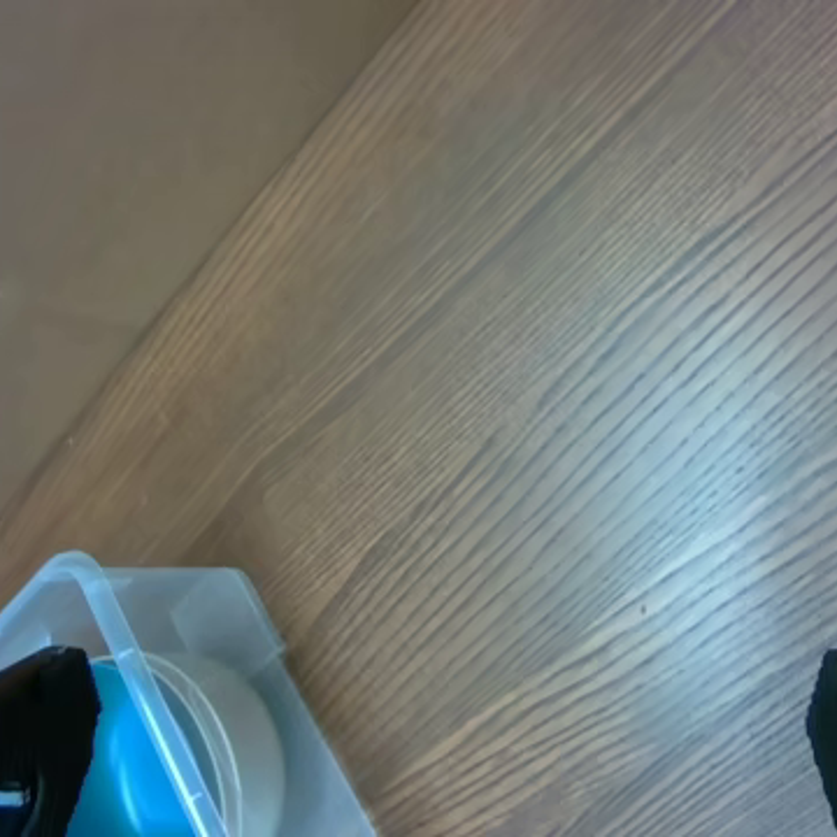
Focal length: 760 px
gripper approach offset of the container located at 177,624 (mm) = 310
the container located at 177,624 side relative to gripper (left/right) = left
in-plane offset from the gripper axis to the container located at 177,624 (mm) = left: 171, down: 251
